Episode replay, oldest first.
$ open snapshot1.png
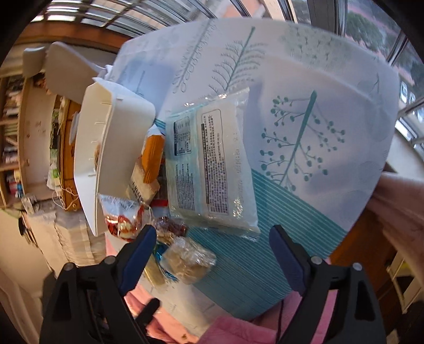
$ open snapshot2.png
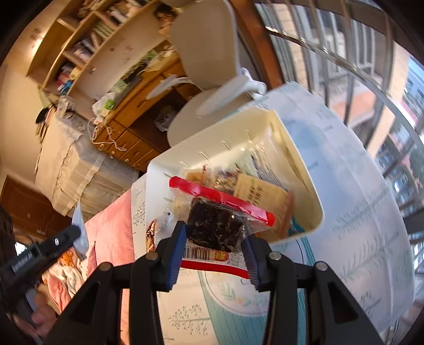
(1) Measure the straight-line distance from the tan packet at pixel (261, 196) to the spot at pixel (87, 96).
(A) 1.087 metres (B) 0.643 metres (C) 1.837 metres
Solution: C
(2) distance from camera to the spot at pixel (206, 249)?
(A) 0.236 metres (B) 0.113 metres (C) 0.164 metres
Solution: B
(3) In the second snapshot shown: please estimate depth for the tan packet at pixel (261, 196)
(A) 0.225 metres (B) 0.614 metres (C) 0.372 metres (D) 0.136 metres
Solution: A
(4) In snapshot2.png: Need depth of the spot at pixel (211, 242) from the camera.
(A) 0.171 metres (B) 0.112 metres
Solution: B
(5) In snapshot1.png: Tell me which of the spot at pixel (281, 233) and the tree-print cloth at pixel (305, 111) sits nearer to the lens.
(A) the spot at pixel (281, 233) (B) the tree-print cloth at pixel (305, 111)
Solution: A
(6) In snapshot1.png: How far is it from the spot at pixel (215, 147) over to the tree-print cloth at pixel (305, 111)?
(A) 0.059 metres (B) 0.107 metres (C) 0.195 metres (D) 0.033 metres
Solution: B
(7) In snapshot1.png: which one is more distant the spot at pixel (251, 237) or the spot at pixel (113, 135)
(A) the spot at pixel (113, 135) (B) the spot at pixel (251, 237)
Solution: A
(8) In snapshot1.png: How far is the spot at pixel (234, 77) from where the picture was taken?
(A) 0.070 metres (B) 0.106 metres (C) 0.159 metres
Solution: C
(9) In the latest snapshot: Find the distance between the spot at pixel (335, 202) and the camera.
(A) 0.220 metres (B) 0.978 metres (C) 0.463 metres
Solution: A
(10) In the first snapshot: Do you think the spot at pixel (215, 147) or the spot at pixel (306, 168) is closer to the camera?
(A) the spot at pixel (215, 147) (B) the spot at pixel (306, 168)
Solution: B
